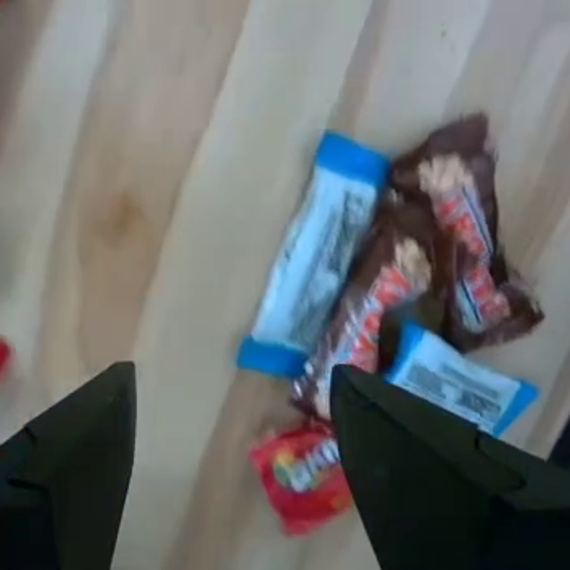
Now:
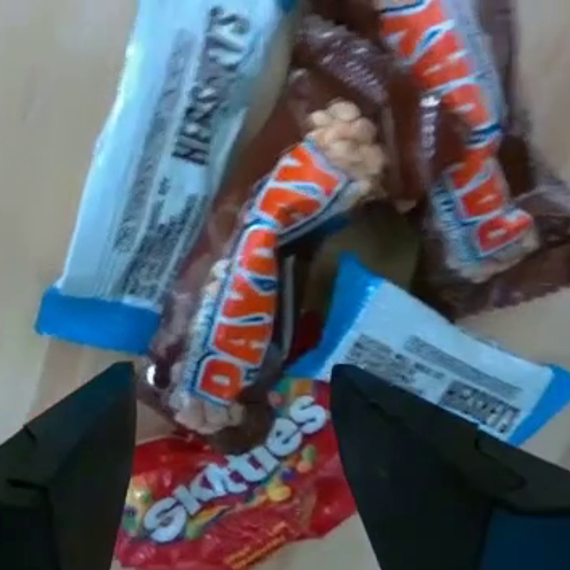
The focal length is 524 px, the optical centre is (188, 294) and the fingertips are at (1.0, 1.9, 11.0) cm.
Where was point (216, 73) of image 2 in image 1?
[346, 226]
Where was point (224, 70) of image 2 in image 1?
[350, 224]
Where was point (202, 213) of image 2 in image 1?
[334, 298]
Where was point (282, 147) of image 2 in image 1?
[381, 264]
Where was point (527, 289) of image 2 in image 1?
[504, 336]
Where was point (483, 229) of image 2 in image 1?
[482, 305]
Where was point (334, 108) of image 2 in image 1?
[408, 246]
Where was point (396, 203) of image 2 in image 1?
[438, 293]
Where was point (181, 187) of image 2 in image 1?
[325, 284]
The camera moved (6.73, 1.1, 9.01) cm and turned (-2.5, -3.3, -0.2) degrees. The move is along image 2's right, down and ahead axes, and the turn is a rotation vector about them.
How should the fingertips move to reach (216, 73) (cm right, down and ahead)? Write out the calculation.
Same point in image 1: (346, 226)
Lens distortion: small
Corrected for the turn = (346, 226) rotated by (2.5, 3.3, 0.2) degrees = (381, 202)
Parallax in x = 381 − 216 = 165 px
Pixels from centre = 381 − 188 = 193 px
Depth = (focal length × move right − pixels from centre × move ahead) / parallax = (524 × 6.73 − 193 × 9.01) / 165 = (3526.52 − 1738.93) / 165 = 1787.59 / 165 = 10.8 cm
Right of the camera = (x − centre x) × depth / focal length = (216 − 188) × 10.8 / 524 = 0.6 cm
Down from the camera = (y − centre y) × depth / focal length = (73 − 294) × 10.8 / 524 = -4.6 cm
From the fingertips = (right, down, depth) − fingertips = (0.6, -4.6, 10.8) − (1.0, 1.9, 11.0) = (-0.4, -6.5, -0.2) cm
Is that point where the fingertips would close? no
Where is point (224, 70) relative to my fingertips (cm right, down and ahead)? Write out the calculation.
Same point in image 1: (350, 224)
Lens distortion: small
Corrected for the turn = (350, 224) rotated by (2.5, 3.3, 0.2) degrees = (385, 200)
Parallax in x = 385 − 224 = 161 px
Pixels from centre = 385 − 188 = 197 px
Depth = (focal length × move right − pixels from centre × move ahead) / parallax = (524 × 6.73 − 197 × 9.01) / 161 = (3526.52 − 1774.97) / 161 = 1751.55 / 161 = 10.9 cm
Right of the camera = (x − centre x) × depth / focal length = (224 − 188) × 10.9 / 524 = 0.7 cm
Down from the camera = (y − centre y) × depth / focal length = (70 − 294) × 10.9 / 524 = -4.7 cm
From the fingertips = (right, down, depth) − fingertips = (0.7, -4.7, 10.9) − (1.0, 1.9, 11.0) = (-0.3, -6.6, -0.1) cm
Is that point where the fingertips would close? no
